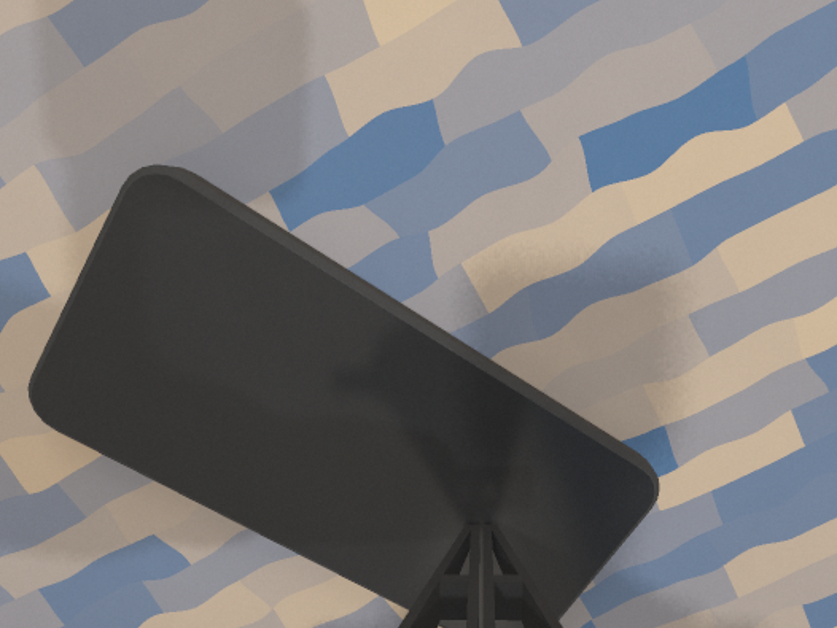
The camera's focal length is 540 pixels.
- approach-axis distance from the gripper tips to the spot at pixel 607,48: 0.8 cm.
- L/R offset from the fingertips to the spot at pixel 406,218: Left: 1.8 cm.
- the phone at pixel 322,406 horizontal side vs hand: Left.
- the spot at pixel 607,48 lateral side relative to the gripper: Right.
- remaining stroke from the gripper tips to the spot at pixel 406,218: 0.7 cm.
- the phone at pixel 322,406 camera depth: 13.3 cm.
